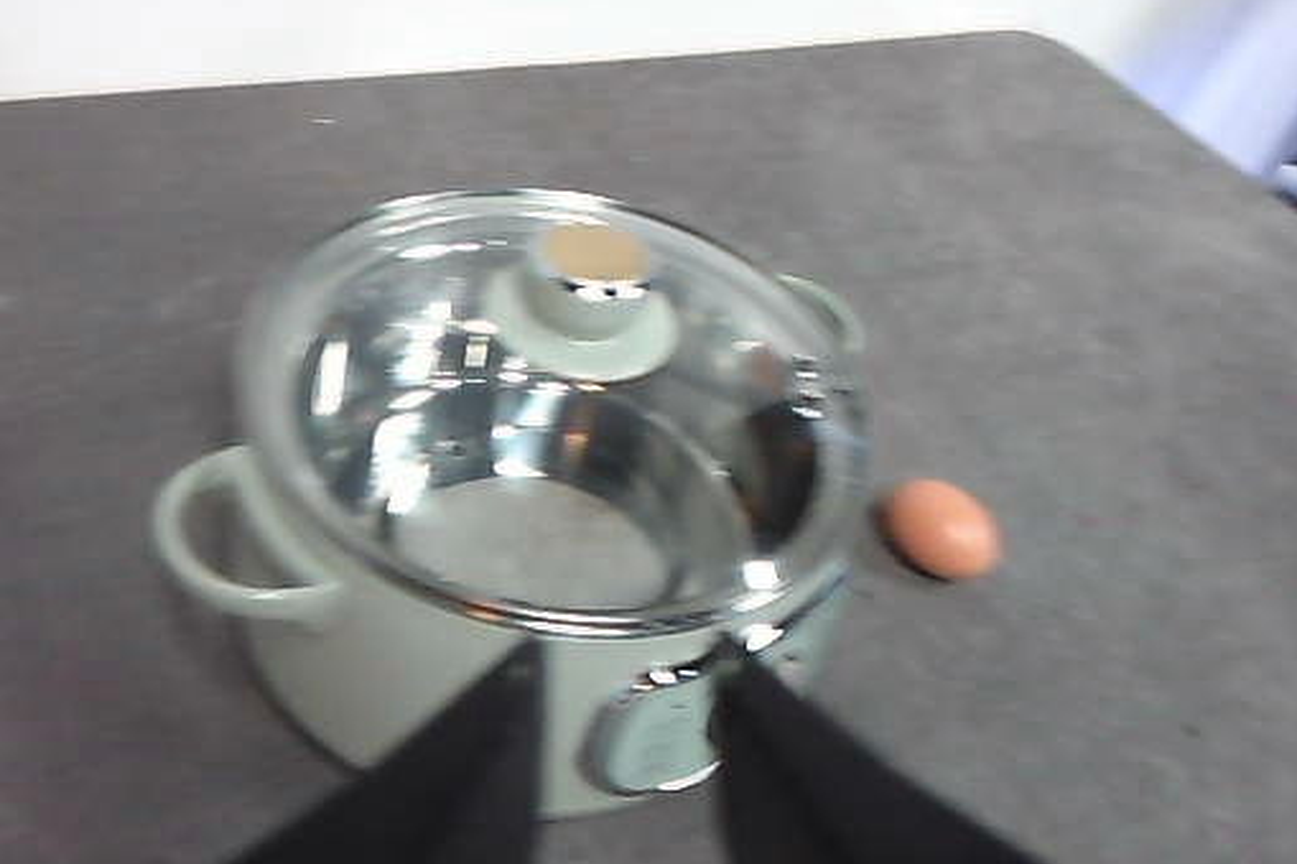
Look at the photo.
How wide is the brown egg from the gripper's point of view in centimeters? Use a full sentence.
To fit around the brown egg, the fingers should spread 5.8 centimetres.
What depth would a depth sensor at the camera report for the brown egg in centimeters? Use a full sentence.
The depth of the brown egg is 57.3 centimetres.
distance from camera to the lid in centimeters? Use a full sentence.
From the lens, the lid is about 53.8 centimetres away.
